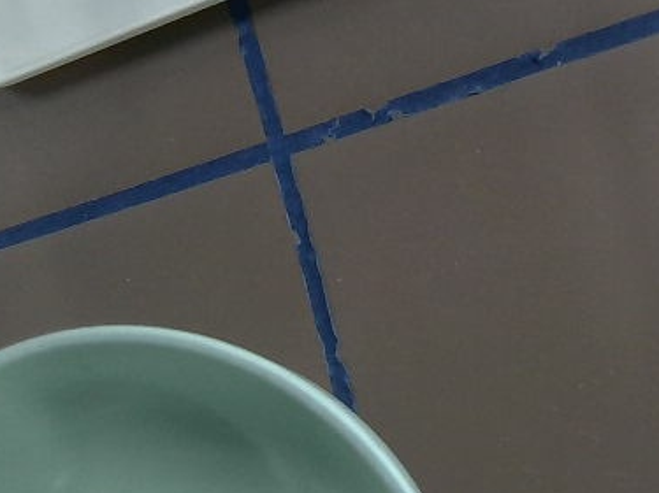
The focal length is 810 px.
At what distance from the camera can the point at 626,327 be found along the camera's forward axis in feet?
1.12

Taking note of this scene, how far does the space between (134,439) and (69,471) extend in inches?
0.66

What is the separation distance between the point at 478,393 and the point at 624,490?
0.07 m

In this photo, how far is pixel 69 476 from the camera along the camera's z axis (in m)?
0.20

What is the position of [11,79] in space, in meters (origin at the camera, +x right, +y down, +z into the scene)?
(-0.164, -0.087, 0.438)

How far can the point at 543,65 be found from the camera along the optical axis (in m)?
0.35

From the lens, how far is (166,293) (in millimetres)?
423

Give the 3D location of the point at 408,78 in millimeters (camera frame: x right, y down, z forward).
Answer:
(37, -78, 374)

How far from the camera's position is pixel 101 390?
192 mm

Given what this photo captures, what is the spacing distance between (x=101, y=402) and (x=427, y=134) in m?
0.22

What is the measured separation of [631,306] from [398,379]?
11.2cm

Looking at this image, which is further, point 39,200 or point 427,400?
point 39,200

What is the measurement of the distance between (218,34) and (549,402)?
23.7cm

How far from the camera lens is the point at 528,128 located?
355 mm

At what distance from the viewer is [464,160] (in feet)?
1.20

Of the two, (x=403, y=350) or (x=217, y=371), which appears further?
(x=403, y=350)

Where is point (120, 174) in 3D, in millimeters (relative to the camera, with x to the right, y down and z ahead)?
(-107, -37, 431)

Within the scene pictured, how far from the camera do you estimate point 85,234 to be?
0.44 m

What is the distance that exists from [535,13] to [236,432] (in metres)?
0.24

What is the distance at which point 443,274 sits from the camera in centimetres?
37.0

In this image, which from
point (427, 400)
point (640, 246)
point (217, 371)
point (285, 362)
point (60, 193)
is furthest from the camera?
point (60, 193)

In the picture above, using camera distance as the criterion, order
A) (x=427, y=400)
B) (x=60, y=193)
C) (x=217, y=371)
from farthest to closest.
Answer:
1. (x=60, y=193)
2. (x=427, y=400)
3. (x=217, y=371)
